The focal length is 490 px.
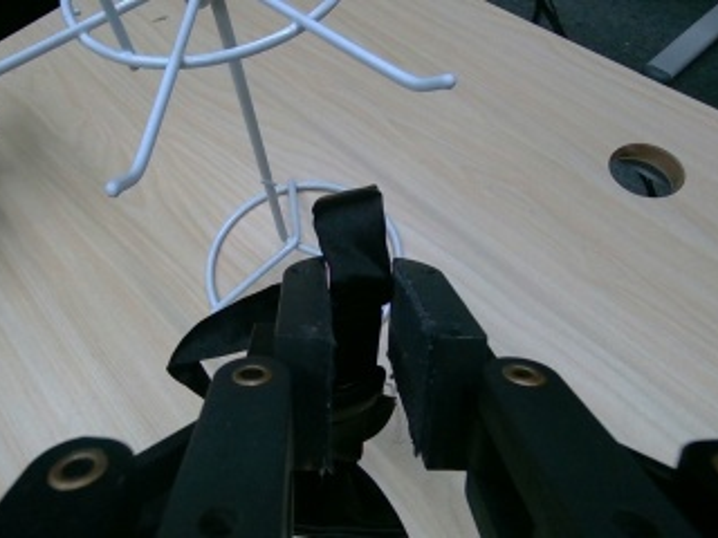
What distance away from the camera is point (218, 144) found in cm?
39.2

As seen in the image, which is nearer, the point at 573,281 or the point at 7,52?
the point at 573,281

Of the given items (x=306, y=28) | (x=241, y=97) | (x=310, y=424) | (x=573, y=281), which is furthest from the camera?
(x=573, y=281)

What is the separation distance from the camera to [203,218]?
14.12 inches

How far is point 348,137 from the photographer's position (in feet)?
1.28

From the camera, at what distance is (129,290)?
332 mm

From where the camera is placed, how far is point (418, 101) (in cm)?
40.4

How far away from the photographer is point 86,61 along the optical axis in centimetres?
45.3

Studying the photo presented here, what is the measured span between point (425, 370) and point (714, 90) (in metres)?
1.44

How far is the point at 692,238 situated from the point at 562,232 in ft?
0.26

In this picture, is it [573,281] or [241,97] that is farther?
[573,281]

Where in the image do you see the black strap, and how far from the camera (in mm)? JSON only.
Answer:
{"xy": [351, 270], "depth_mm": 98}

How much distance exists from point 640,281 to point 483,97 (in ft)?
0.60

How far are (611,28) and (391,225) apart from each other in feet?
4.25

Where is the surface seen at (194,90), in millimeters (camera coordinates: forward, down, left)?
(424, -160, 148)

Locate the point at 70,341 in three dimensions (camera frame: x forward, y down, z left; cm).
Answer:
(31.5, 5.0, 19.6)

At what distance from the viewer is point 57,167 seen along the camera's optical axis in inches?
15.35

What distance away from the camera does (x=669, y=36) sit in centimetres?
128.0
